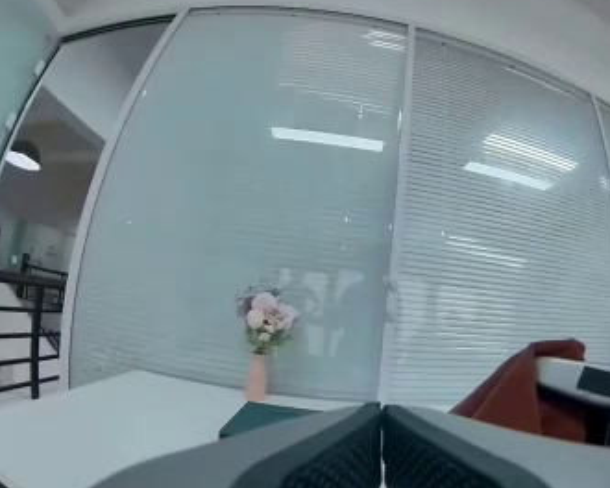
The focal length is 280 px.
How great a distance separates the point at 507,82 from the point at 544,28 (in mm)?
730

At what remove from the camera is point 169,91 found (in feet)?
3.697

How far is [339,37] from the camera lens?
111.5 centimetres

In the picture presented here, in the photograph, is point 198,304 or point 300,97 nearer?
point 198,304

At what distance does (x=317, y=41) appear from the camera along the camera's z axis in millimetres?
1116

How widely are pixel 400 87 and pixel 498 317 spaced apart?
3.192ft

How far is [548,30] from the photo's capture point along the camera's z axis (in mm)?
1068

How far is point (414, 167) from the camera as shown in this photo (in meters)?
0.926

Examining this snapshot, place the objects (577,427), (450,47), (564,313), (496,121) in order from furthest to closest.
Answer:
(450,47) > (496,121) > (564,313) > (577,427)

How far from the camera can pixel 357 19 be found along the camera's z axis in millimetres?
1140

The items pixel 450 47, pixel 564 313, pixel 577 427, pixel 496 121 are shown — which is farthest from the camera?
pixel 450 47

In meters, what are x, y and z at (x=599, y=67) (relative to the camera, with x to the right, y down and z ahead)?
(1.745, -1.216, 0.983)

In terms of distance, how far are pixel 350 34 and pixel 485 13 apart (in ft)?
2.763

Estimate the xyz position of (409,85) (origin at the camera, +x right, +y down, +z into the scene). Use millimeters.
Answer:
(391, -657, 1008)

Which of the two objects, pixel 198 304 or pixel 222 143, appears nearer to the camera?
pixel 198 304

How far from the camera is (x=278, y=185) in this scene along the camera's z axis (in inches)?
37.97

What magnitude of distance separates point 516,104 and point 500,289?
0.883m

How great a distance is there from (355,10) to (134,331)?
1.639 metres

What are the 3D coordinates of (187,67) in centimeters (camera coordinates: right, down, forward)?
(-54.7, -76.9, 115.3)

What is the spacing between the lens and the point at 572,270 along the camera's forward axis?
0.772 m

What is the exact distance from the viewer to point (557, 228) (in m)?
0.818

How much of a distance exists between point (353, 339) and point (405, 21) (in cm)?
145.0

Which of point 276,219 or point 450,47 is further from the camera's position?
point 450,47
